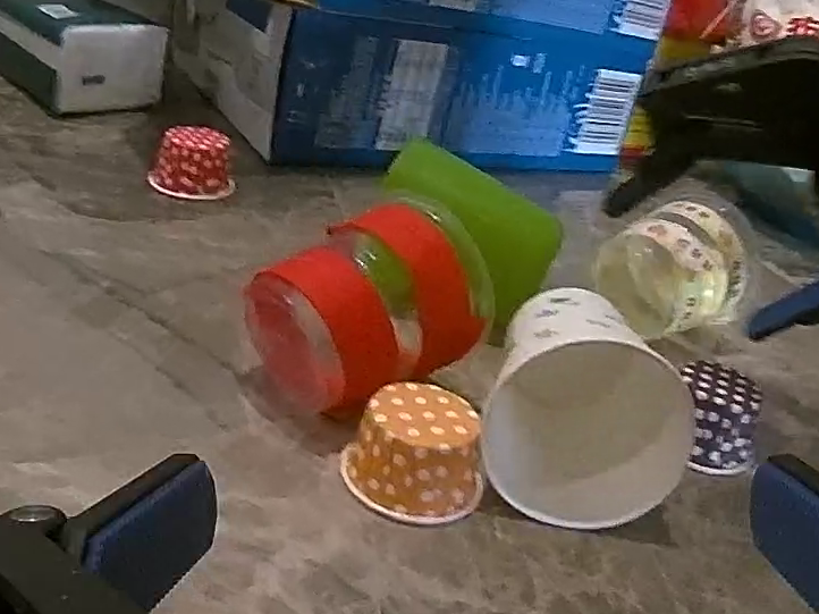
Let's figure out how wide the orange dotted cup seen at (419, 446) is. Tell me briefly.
Probably around 1.9 inches.
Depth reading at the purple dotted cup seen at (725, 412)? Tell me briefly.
Roughly 13.1 inches from the viewpoint.
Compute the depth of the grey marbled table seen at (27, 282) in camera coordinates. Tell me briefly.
Roughly 13.3 inches from the viewpoint.
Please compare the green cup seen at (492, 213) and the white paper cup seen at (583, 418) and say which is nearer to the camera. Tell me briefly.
It's the white paper cup.
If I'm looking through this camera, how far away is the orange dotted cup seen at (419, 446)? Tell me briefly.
10.4 inches.
